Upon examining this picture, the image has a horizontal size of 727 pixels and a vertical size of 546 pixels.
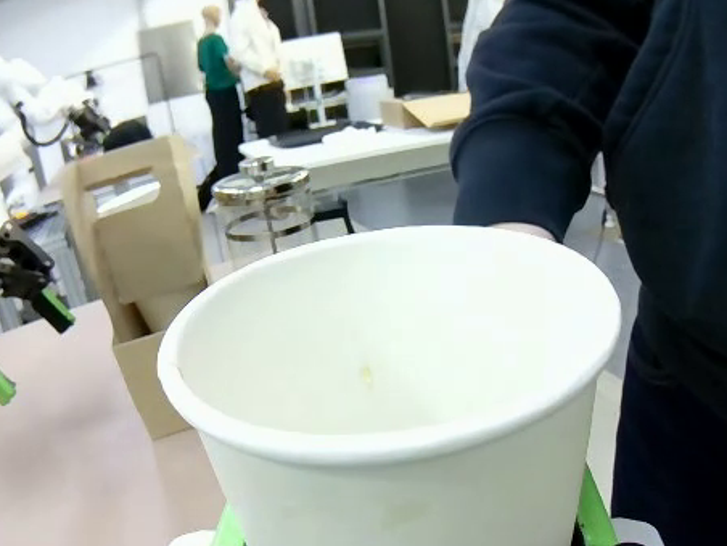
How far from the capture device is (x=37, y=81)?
1.99m

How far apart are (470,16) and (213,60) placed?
2.06 metres

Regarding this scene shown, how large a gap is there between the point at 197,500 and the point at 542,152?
1.046ft

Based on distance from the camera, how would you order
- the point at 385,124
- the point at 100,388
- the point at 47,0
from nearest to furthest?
the point at 100,388, the point at 385,124, the point at 47,0

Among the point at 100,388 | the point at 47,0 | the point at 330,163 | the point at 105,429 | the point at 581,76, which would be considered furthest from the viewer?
the point at 47,0

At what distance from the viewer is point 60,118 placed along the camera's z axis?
1928mm

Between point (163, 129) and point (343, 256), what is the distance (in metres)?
6.16

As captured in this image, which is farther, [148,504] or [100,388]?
[100,388]

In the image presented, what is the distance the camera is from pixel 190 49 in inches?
222.01

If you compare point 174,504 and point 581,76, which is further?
point 174,504

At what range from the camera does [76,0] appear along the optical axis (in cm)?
502.5

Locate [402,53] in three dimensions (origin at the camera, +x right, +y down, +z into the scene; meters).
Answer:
(0.430, -2.519, 6.418)

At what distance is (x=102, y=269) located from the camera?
1.546ft

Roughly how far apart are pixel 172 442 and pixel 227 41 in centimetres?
396.6

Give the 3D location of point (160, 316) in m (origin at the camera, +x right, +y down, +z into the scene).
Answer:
(-0.196, 0.039, 0.542)

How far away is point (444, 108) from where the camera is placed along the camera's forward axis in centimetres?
164.7

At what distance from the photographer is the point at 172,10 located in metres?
5.46

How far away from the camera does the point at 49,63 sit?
16.716ft

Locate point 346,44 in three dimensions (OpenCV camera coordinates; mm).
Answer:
(-202, -2528, 6159)

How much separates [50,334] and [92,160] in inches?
14.73

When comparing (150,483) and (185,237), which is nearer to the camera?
(150,483)

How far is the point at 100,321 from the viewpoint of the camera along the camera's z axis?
28.01 inches

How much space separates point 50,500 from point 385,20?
21.615 feet
